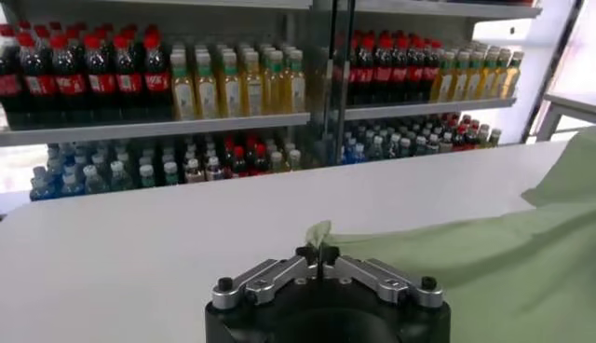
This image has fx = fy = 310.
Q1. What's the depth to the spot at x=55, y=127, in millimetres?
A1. Depth: 841 millimetres.

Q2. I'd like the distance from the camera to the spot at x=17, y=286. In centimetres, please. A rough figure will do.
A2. Roughly 31 centimetres.

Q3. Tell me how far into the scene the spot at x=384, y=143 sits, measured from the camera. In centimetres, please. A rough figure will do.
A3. 126 centimetres.

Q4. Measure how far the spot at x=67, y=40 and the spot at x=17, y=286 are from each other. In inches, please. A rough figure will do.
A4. roughly 31 inches

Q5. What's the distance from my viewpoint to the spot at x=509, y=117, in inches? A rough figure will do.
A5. That's 80 inches.

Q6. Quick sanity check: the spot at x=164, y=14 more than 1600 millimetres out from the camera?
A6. No.

